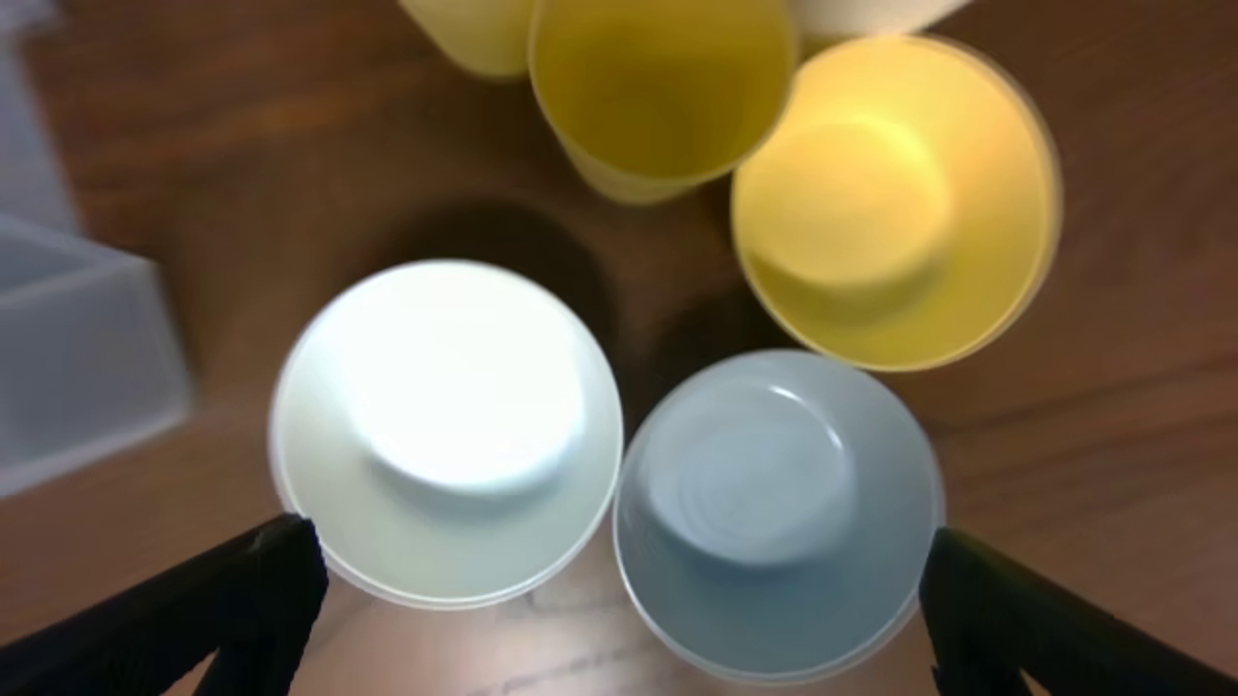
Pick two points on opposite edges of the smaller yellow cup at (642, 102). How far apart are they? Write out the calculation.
Real size ≈ 7.0 cm
Endpoints: (540, 102), (784, 102)
Size in pixels = 784 − 540 = 244 px
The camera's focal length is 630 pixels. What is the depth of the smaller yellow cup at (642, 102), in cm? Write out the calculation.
Distance = focal length × real size / size in pixels = 630 × 7.0 / 244 = 18.1 cm
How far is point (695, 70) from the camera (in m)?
0.200
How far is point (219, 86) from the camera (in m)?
0.248
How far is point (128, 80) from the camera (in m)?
0.245
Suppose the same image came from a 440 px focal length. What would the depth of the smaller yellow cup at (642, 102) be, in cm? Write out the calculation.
Distance = focal length × real size / size in pixels = 440 × 7.0 / 244 = 12.6 cm
